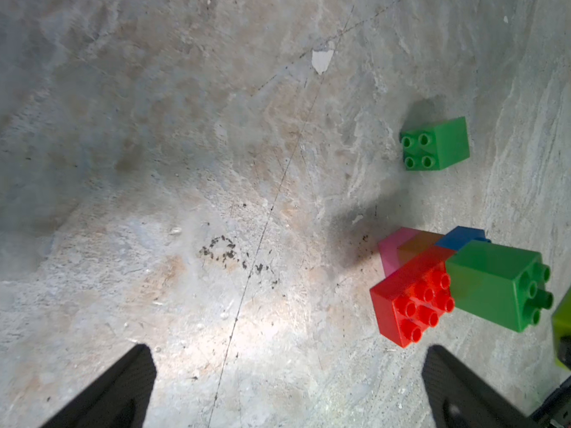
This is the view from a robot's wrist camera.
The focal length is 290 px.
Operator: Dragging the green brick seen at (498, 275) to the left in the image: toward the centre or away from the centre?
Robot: toward the centre
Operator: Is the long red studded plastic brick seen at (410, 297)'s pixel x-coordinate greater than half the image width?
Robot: yes
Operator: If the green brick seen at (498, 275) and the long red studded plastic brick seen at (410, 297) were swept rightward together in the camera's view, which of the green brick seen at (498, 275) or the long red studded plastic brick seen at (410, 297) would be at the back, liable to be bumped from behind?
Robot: the long red studded plastic brick
